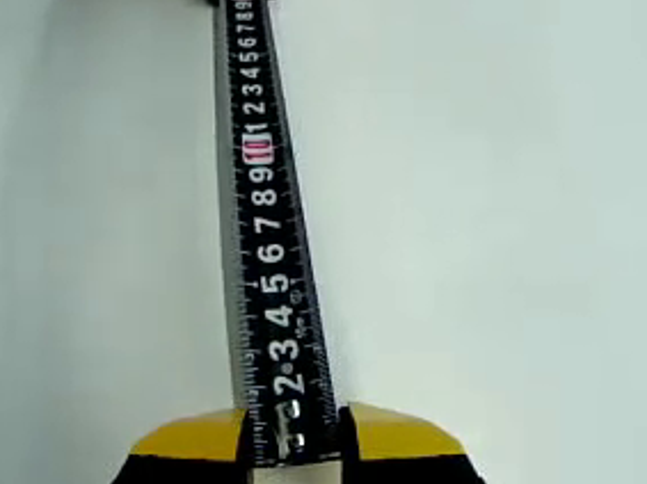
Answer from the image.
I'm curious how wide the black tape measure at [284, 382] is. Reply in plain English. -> A grasp on the black tape measure at [284, 382] requires a jaw opening of about 23mm.
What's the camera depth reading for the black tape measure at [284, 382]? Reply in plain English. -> Judging by eye, the black tape measure at [284, 382] is 119mm from the camera.
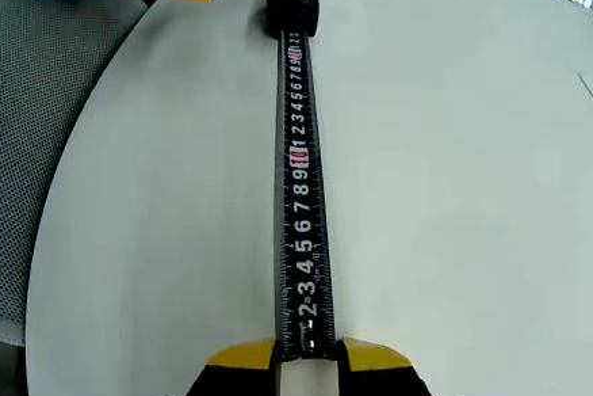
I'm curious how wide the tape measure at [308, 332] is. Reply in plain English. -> A grasp on the tape measure at [308, 332] requires a jaw opening of about 22mm.
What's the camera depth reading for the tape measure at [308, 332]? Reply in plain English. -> Judging by eye, the tape measure at [308, 332] is 111mm from the camera.
